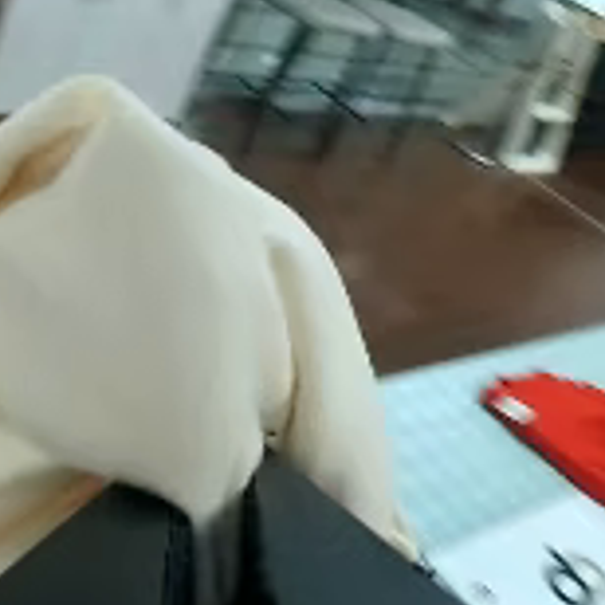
Q: I need to know which of the spot at pixel (548, 406) and the spot at pixel (434, 555) is farther from the camera.
A: The spot at pixel (548, 406)
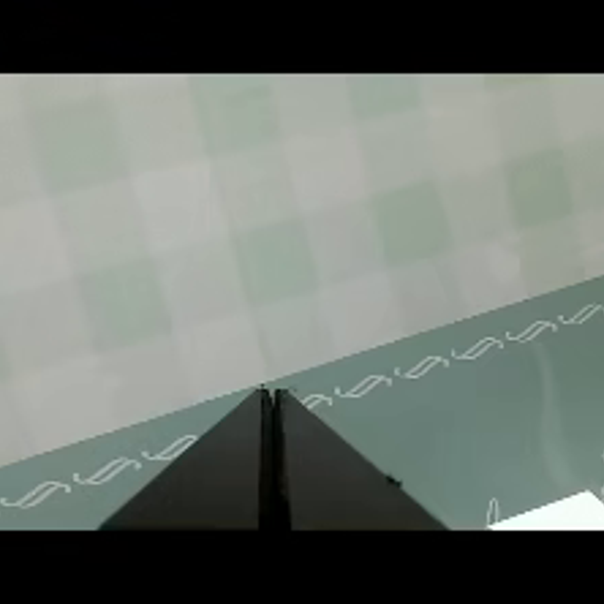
Q: I need to know which of the spot at pixel (208, 303) and the spot at pixel (556, 433) is farther from the camera.
A: The spot at pixel (556, 433)
